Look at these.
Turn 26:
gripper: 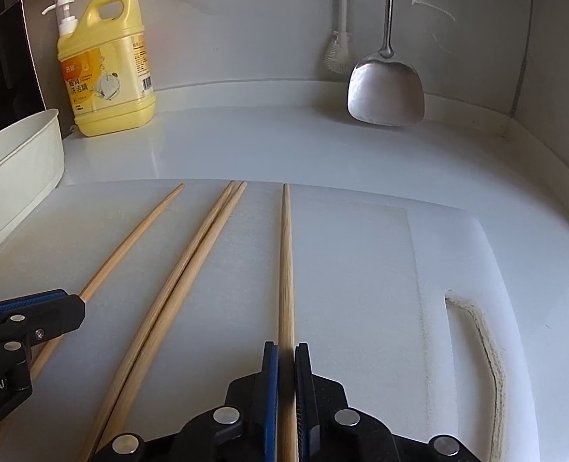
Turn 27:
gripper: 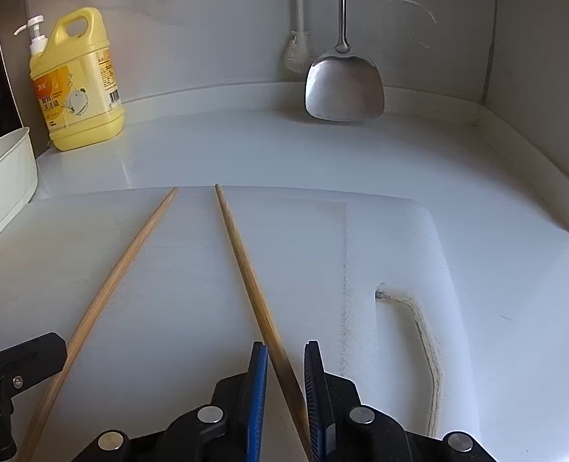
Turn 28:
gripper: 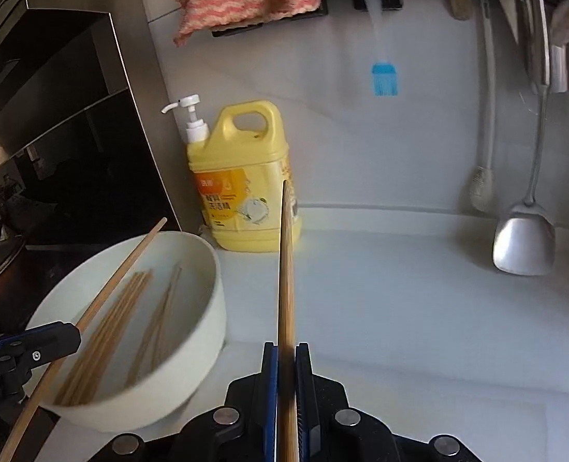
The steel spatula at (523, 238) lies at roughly 0.315 m from the camera.
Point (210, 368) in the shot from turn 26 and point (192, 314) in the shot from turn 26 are 0.031 m apart.
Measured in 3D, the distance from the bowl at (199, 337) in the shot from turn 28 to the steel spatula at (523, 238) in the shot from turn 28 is 0.386 m.
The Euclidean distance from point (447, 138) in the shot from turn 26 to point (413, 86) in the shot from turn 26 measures 0.079 m.
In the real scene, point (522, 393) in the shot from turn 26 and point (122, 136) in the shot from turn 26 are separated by 0.492 m, point to point.
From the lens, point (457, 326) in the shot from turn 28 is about 0.293 m away.
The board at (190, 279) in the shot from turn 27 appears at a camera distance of 0.163 m.
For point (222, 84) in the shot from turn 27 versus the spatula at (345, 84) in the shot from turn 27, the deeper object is point (222, 84) in the shot from turn 27.
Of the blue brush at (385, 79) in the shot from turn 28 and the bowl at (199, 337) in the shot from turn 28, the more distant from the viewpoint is the blue brush.
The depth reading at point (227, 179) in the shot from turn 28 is 0.417 m.
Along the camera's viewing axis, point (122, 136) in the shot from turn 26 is 0.393 m out.
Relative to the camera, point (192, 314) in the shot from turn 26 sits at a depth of 0.143 m.
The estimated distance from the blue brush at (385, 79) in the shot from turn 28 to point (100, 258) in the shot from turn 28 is 0.450 m.
